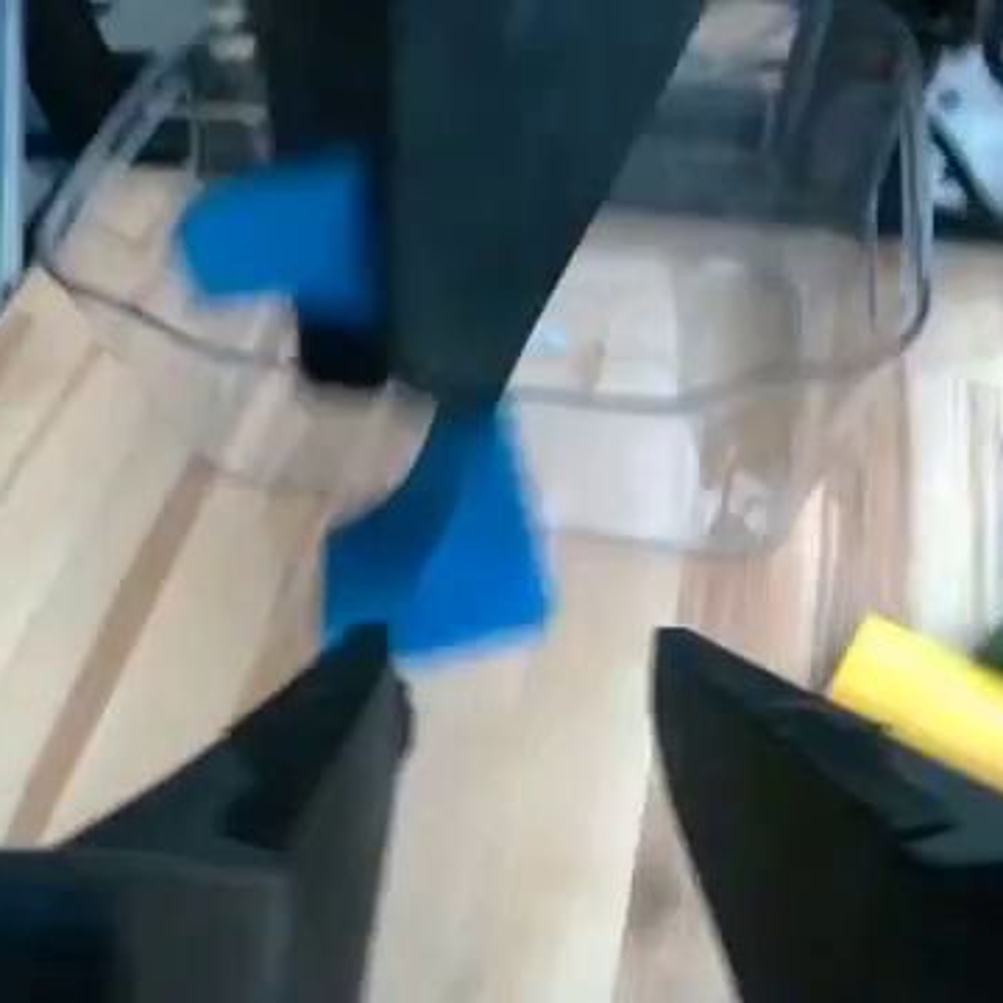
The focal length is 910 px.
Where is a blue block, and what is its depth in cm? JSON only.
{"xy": [274, 227], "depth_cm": 9.5}
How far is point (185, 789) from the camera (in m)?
0.07
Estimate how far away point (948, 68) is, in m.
0.35
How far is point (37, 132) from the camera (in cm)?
44.5
